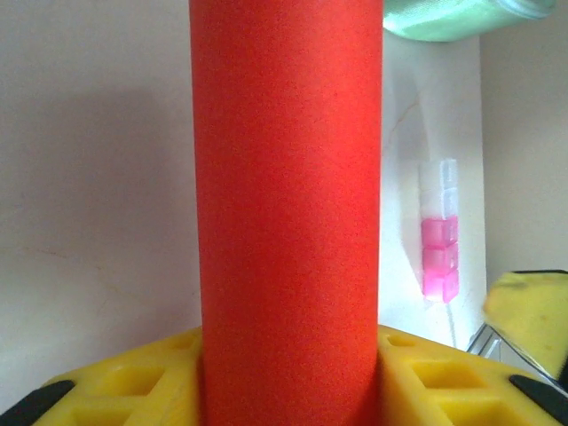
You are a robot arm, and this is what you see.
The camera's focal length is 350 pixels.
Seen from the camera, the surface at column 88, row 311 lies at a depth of 0.135 m.
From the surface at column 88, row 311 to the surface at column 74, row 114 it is 0.076 m.
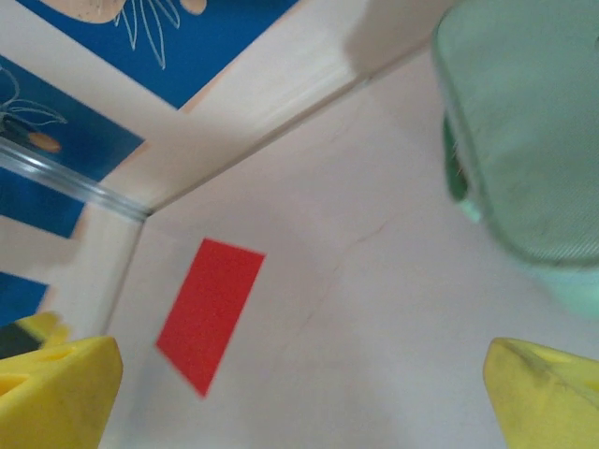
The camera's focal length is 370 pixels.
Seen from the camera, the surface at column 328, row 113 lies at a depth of 0.528 m.
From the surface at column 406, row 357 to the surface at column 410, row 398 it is 0.030 m.
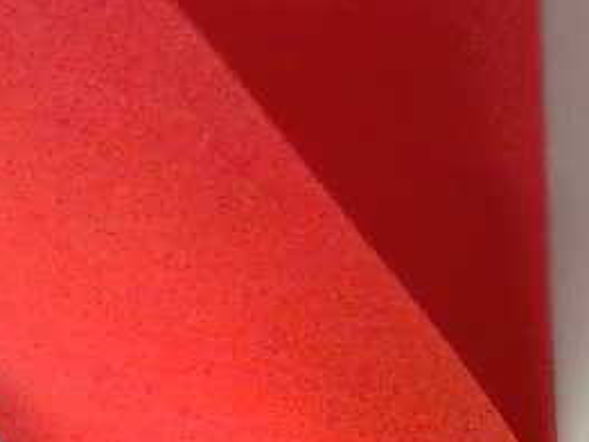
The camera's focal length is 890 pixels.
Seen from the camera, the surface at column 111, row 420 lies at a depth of 0.114 m.
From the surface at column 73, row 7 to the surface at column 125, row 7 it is 0.007 m.
